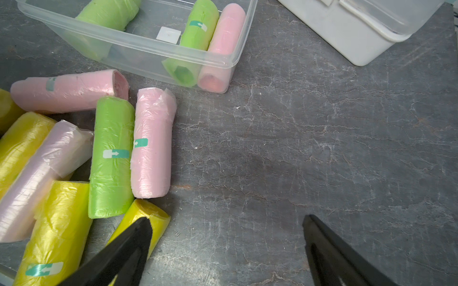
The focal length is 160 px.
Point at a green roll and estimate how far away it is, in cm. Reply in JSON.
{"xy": [110, 191], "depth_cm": 19.3}
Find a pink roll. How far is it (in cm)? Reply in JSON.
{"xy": [64, 93], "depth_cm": 22.5}
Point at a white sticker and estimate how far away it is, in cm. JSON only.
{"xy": [169, 35], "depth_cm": 31.0}
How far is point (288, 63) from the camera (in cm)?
30.5
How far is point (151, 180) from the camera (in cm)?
20.2
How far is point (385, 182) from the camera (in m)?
0.252
